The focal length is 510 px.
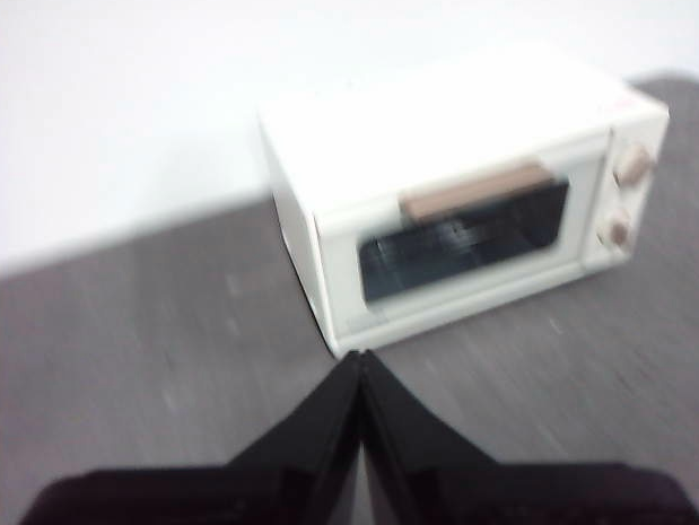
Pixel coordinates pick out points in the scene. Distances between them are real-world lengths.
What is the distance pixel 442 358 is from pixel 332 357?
11.4 cm

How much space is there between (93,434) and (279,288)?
24.3 centimetres

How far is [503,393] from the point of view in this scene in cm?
49.1

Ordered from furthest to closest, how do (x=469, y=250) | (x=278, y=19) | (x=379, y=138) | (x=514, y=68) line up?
(x=278, y=19), (x=514, y=68), (x=469, y=250), (x=379, y=138)

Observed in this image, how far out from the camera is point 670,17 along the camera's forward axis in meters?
0.877

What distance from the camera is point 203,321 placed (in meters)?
0.590

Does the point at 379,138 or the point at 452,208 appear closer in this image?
the point at 452,208

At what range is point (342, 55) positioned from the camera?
27.71 inches

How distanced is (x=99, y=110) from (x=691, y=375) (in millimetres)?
713

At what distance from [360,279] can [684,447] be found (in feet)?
1.037

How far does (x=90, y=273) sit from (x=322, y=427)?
664mm

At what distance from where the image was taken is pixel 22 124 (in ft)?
2.009

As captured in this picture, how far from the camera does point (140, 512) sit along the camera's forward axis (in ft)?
0.172

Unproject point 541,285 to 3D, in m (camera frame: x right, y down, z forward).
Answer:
(0.213, 0.025, 0.566)

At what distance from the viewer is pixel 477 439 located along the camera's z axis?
458mm

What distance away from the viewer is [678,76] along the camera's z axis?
0.958 meters

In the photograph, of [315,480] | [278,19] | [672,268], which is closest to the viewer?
[315,480]

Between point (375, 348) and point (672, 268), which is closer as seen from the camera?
point (375, 348)

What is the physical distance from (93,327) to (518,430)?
47.1 cm

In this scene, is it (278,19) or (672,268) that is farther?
(278,19)

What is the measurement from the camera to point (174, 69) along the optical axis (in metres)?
0.636

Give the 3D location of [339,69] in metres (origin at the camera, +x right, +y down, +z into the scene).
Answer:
(-0.014, -0.268, 0.713)

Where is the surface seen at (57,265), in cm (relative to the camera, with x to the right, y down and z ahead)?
(-38.4, 0.4, 68.5)
